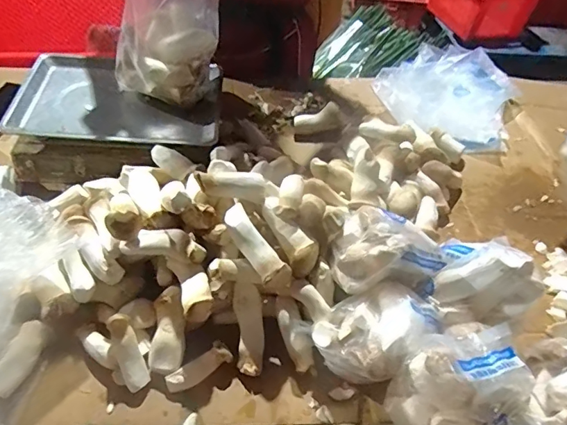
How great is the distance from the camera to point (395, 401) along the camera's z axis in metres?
0.516

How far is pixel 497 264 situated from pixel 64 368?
54.3 centimetres

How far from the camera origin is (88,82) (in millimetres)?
862

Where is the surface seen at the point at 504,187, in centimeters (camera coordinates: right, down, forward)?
(40.0, -4.2, 87.7)

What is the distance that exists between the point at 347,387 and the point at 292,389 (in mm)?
71

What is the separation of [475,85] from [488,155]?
20.8cm

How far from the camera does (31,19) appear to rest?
4.415 ft

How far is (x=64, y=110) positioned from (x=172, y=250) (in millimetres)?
380

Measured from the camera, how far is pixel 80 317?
584 mm

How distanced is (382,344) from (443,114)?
23.00 inches

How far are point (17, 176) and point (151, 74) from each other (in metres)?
0.274

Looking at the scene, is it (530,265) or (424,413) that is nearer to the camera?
(424,413)

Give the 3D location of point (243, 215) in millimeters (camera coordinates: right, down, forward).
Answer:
(-52, 5, 592)

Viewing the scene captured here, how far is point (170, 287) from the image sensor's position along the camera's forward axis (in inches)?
23.31

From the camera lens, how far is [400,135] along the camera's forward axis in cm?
82.5

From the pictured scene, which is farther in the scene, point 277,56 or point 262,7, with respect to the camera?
point 277,56

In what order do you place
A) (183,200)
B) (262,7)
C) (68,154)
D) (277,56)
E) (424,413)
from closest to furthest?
(424,413), (183,200), (68,154), (262,7), (277,56)

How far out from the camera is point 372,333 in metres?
0.537

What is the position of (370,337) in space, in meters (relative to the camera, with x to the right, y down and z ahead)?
(0.101, 0.146, 0.540)

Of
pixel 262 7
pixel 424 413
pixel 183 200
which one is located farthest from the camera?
pixel 262 7

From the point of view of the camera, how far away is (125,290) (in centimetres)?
59.3

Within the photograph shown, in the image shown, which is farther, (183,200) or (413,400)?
(183,200)

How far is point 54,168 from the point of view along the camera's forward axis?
0.739 meters
